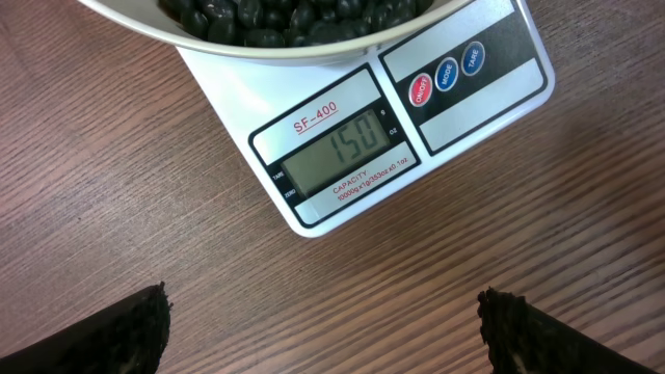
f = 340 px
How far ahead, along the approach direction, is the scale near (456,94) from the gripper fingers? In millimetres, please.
96 mm

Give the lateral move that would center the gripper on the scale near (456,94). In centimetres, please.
6.0 cm right

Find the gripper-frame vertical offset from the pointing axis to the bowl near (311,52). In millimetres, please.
66 mm up

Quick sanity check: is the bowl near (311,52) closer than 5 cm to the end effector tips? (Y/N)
N

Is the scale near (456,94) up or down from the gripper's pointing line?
up

